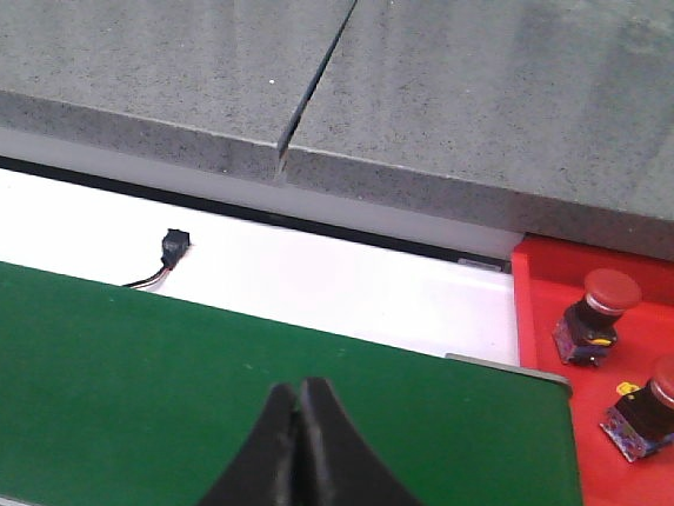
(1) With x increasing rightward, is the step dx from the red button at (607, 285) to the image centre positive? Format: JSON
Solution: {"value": "no"}
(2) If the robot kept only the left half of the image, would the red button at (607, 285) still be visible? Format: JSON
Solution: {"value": "no"}
